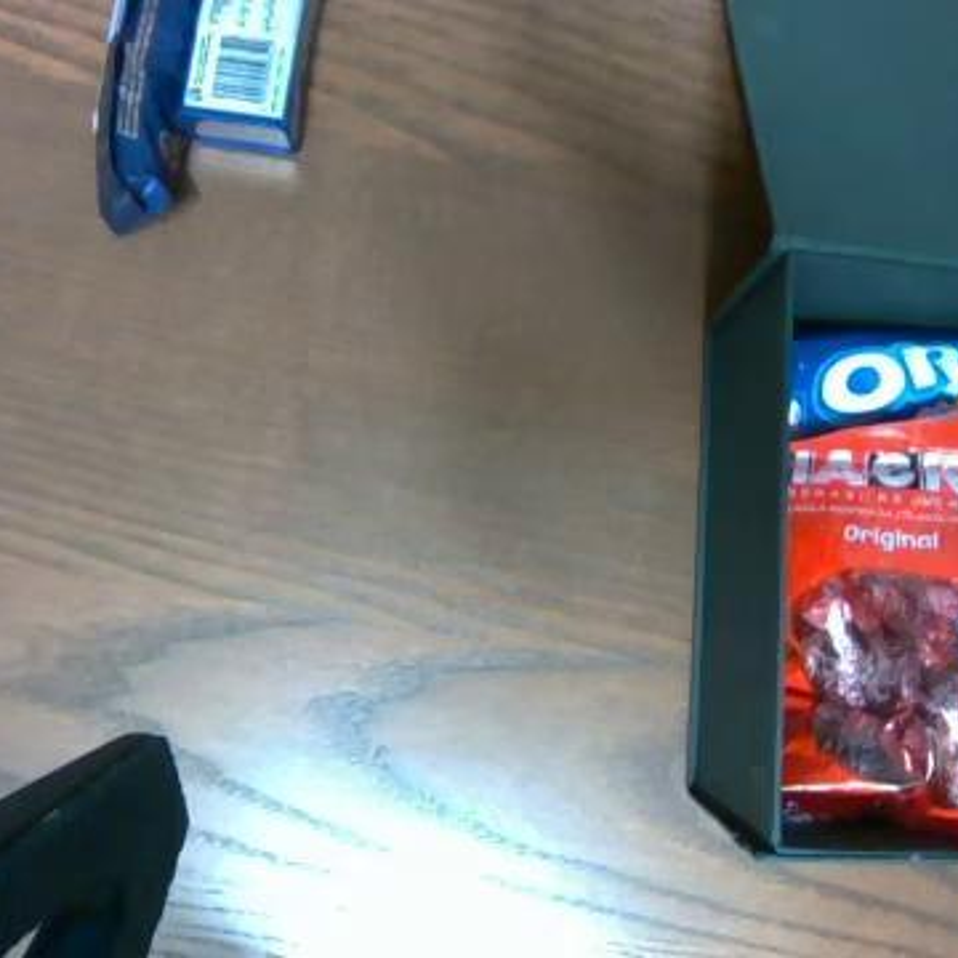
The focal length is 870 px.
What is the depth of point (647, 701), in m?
0.323
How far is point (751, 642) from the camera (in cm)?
26.8
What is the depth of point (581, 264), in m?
0.341
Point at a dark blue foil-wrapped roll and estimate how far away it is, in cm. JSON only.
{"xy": [142, 134], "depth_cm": 29.7}
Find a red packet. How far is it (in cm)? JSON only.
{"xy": [927, 496], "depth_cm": 28.6}
